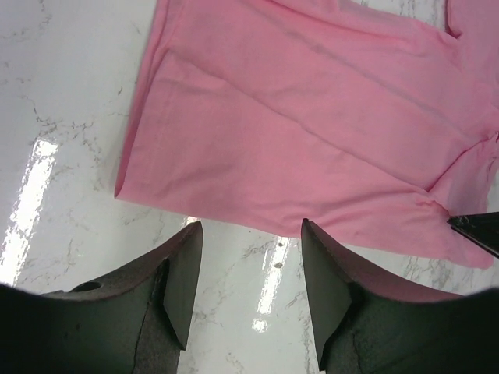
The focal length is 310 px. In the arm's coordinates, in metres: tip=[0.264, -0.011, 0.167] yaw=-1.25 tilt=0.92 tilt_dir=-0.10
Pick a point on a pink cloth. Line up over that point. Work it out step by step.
Pink cloth: pixel (344, 114)
Where the gripper would land: (174, 198)
Error right in the picture ≈ 0.211 m
Error up in the picture ≈ 0.092 m
Picture right, in the arm's axes = (cos(yaw), sin(yaw)) = (cos(-1.25), sin(-1.25)) = (0.315, -0.949)
Picture up, in the arm's axes = (-sin(yaw), cos(yaw)) = (0.949, 0.315)
Move = error right · picture right + error up · picture up = 0.211 · (0.315, -0.949) + 0.092 · (0.949, 0.315) = (0.154, -0.171) m
New position = tip + move = (0.264, -0.011) + (0.154, -0.171) = (0.418, -0.182) m
Distance to move = √(0.154² + (-0.171)²) = 0.230 m
Lined up before the move (within 0.02 m)? 0.230 ≥ 0.02, so no
